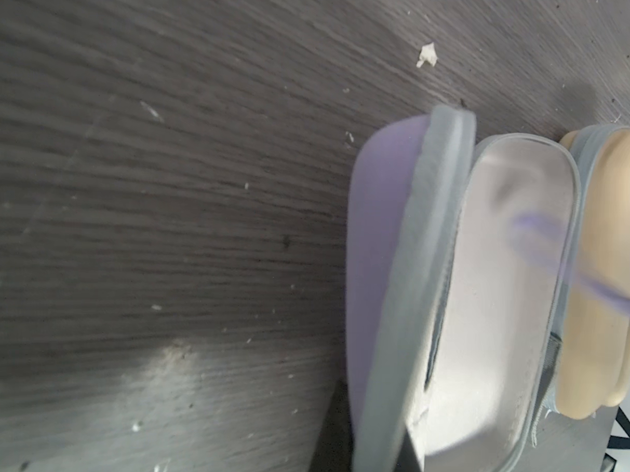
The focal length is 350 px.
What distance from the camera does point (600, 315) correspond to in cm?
18.4

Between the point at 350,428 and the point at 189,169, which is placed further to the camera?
the point at 189,169

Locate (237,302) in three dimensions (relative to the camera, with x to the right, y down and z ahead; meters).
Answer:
(-0.023, 0.019, 0.115)

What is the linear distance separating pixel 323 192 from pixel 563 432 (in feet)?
1.308

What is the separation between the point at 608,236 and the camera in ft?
0.562

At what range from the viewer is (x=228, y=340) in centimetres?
11.7

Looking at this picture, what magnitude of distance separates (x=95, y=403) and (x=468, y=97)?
165 mm

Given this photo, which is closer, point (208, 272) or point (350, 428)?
point (350, 428)

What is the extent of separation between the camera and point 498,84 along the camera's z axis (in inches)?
6.03

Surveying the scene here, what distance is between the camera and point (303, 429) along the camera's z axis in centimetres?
14.6

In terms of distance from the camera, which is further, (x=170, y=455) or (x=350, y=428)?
(x=170, y=455)

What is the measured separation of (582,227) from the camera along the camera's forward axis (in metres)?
0.169

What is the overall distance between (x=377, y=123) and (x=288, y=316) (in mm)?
72

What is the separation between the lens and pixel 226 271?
11.0cm

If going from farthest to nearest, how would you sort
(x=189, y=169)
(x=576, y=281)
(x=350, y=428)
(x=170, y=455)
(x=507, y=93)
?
(x=576, y=281) → (x=507, y=93) → (x=170, y=455) → (x=189, y=169) → (x=350, y=428)

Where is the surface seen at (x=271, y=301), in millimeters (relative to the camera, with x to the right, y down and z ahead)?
(-13, 20, 121)

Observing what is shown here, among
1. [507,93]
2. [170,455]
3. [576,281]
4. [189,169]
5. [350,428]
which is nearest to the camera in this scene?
[350,428]

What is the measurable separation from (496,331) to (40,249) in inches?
6.88

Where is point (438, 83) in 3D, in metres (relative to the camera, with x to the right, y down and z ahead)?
(0.051, -0.059, 0.133)

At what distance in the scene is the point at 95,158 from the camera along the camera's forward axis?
0.086 meters

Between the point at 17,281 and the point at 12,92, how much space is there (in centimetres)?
3.8

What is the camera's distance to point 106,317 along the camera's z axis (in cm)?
9.8

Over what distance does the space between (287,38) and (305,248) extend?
6.3 centimetres
